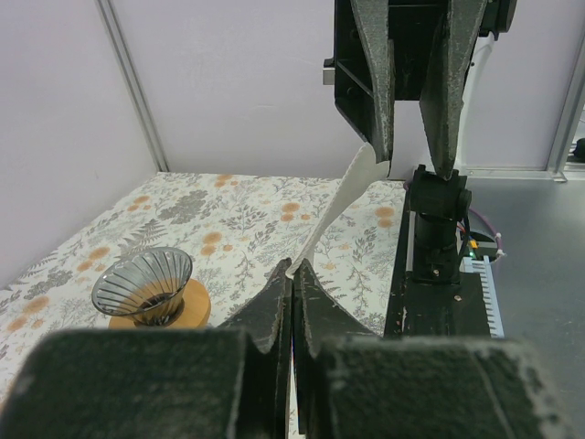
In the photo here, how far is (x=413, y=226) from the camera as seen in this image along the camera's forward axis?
0.679 metres

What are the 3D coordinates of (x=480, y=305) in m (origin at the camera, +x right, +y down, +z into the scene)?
(0.258, 0.120, 0.504)

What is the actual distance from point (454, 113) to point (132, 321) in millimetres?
400

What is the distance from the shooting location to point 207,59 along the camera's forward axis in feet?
2.859

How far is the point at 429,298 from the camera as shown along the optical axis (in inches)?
20.82

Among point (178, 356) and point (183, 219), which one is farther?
point (183, 219)

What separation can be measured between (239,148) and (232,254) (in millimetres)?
402

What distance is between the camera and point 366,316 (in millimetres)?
518

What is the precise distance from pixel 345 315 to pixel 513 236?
2.119 ft

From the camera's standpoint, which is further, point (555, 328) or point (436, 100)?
point (555, 328)

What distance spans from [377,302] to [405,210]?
260 millimetres

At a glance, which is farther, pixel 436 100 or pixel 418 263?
pixel 418 263

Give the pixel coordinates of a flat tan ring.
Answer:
(190, 310)

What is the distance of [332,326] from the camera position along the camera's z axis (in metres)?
0.080

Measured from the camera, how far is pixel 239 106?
91.5 cm

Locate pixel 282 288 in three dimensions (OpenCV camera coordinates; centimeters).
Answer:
(-0.5, 2.0, 10.8)

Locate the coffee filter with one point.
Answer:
(341, 208)

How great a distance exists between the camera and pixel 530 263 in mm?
562

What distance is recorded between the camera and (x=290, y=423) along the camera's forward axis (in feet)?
0.265
